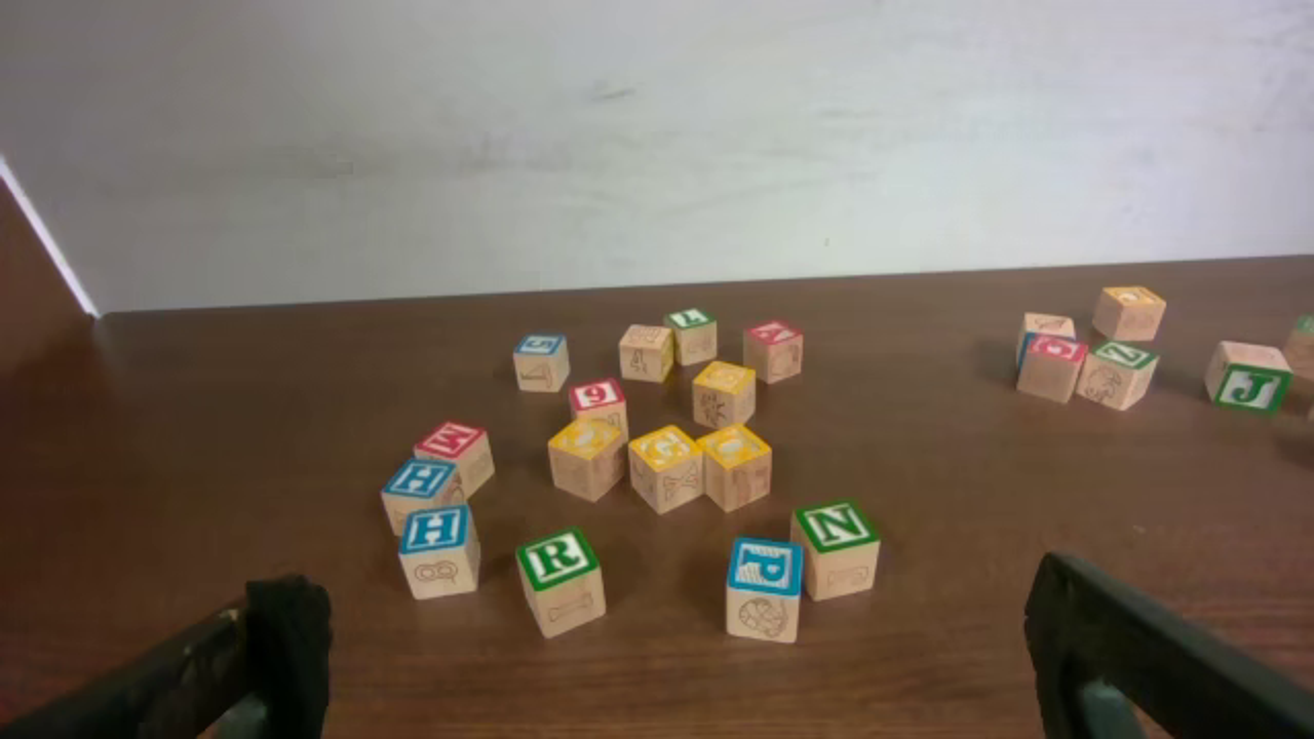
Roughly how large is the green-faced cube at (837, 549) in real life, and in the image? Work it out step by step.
Real size ≈ 4.1 cm
Edges: (827, 503), (847, 593)
Size in pixels = √((847 − 827)² + (593 − 503)²) = 92 px
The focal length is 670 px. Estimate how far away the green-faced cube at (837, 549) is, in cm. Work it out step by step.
Distance = focal length × real size / size in pixels = 670 × 4.1 / 92 = 29.9 cm
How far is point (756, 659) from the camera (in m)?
0.28
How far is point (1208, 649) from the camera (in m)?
0.06
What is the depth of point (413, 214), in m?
0.59
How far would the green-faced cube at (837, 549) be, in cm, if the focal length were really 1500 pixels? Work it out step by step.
Distance = focal length × real size / size in pixels = 1500 × 4.1 / 92 = 66.8 cm
